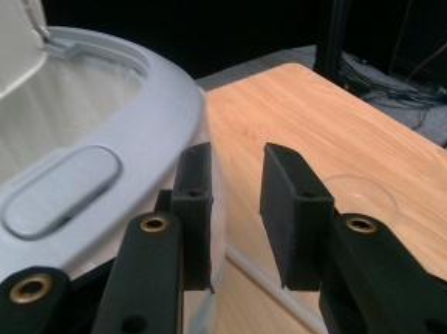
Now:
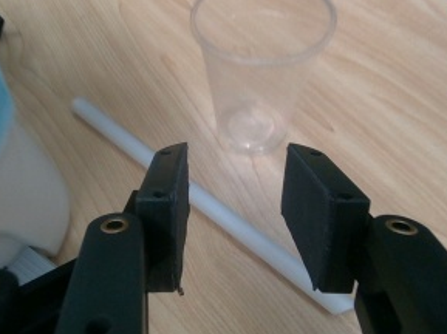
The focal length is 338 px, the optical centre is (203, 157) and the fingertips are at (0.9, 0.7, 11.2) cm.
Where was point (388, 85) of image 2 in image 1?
[436, 237]
